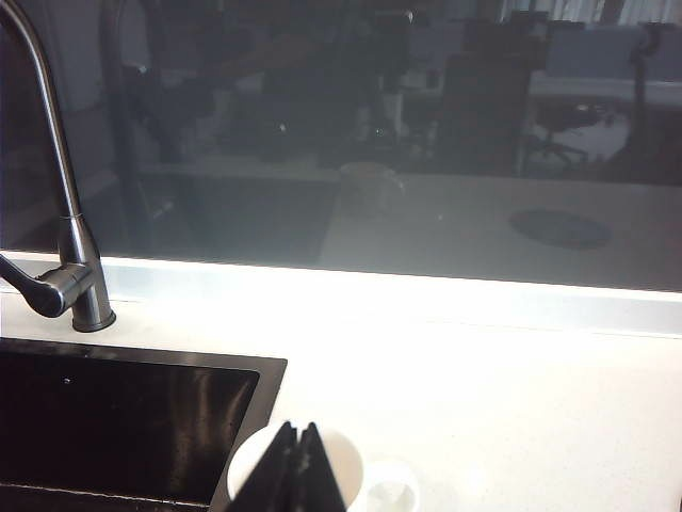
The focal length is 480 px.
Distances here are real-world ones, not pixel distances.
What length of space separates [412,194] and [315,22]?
21.5 cm

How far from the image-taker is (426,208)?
58.6cm

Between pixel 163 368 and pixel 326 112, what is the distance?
33.3cm

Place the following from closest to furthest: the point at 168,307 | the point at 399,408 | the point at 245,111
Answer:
the point at 399,408, the point at 245,111, the point at 168,307

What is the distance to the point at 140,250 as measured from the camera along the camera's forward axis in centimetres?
63.3

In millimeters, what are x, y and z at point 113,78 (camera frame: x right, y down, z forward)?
(-260, -196, 543)

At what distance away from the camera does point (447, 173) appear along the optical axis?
56.7 cm

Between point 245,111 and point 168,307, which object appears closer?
point 245,111

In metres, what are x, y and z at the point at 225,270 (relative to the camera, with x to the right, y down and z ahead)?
(-0.156, 0.020, 0.621)

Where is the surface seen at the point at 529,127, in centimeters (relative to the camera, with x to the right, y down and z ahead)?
(20.2, -14.1, 54.1)

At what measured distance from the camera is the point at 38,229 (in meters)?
0.629

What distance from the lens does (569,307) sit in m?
0.612

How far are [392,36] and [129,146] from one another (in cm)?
32.8

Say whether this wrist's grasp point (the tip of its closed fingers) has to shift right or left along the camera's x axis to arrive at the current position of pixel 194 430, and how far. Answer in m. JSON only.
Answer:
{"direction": "left", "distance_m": 0.131}

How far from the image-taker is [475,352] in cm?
56.5

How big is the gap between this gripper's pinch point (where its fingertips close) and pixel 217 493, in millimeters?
339

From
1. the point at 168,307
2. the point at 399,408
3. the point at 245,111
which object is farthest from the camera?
the point at 168,307

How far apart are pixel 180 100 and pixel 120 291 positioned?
0.265 metres

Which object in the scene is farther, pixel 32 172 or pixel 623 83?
pixel 32 172

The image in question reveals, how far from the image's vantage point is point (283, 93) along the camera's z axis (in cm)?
53.9

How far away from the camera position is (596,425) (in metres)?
0.463

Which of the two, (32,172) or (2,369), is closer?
(2,369)

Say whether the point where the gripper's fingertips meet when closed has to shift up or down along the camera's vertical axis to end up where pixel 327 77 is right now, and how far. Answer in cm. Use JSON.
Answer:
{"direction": "up", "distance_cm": 23.0}

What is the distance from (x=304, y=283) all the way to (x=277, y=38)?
0.284 meters

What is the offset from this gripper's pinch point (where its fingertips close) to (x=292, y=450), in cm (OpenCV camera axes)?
(-0.1, -0.2, -0.9)

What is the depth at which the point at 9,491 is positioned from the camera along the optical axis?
38.0cm

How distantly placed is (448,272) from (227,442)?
13.13 inches
